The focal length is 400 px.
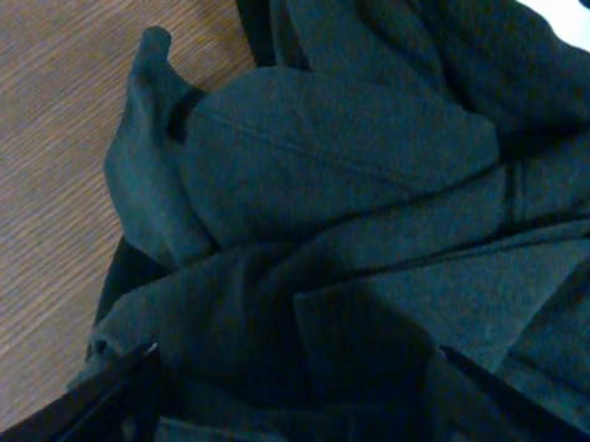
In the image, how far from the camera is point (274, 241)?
0.11 meters

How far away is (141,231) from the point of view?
0.406ft

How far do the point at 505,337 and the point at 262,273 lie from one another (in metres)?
0.06

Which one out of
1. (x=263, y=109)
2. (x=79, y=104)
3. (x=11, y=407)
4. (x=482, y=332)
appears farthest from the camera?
(x=79, y=104)

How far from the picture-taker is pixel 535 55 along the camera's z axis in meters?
0.10

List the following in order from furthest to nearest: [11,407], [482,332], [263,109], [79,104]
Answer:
[79,104] → [11,407] → [263,109] → [482,332]

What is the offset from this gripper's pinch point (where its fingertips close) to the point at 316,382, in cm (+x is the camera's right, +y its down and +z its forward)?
(0.6, 0.4, 0.1)

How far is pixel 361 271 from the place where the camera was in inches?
4.04

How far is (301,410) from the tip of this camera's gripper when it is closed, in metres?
0.01

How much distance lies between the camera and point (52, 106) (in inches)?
6.51

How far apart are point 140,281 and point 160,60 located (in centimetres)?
7.7

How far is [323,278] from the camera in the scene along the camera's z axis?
0.333ft

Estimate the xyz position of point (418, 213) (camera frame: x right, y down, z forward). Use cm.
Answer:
(3.2, -0.2, 10.5)

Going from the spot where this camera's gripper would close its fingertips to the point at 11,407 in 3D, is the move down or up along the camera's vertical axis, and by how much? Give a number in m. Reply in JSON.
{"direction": "down", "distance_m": 0.032}

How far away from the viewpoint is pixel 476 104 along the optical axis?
11.6 cm

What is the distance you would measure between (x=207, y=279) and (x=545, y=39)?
107mm

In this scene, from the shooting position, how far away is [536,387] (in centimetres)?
10.0

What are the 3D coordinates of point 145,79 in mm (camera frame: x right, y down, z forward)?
(-50, -47, 132)

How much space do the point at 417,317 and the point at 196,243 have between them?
62 mm

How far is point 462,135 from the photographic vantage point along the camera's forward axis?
107mm

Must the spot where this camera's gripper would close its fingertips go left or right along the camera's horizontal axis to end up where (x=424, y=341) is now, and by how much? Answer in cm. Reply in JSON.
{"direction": "right", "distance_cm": 3.2}

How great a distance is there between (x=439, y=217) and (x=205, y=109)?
0.08 meters

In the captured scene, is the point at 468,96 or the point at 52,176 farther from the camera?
the point at 52,176

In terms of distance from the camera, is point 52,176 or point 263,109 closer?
point 263,109

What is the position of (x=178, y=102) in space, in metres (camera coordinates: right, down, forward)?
(-0.041, -0.042, 0.142)

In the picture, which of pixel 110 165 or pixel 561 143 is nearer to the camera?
pixel 561 143

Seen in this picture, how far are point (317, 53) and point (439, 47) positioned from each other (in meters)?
0.03
